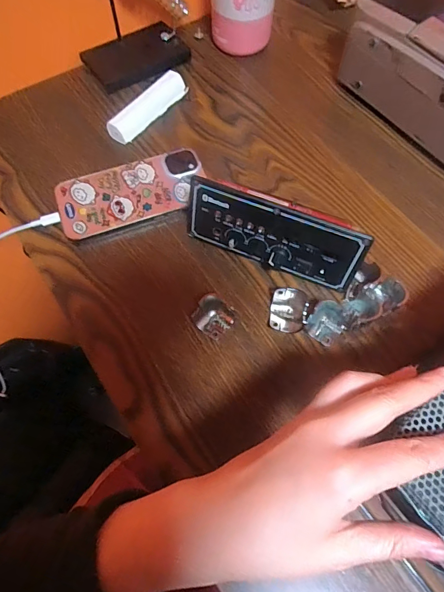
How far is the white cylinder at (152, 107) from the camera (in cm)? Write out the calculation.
Edges: (111, 138), (182, 78)
Physical size across the view: about 10.1 cm
Apparent size = sqrt((182 - 111)^2 + (138 - 78)^2) = 93 px
Focal length: about 380 px
Distance from the camera = focal length * physical size / apparent size = 380 * 10.1 / 93 = 41.3 cm
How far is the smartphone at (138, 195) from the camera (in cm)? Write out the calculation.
Edges: (58, 214), (204, 172)
Physical size across the view: about 14.6 cm
Apparent size = sqrt((204 - 58)^2 + (214 - 172)^2) = 152 px
Distance from the camera = focal length * physical size / apparent size = 380 * 14.6 / 152 = 36.5 cm
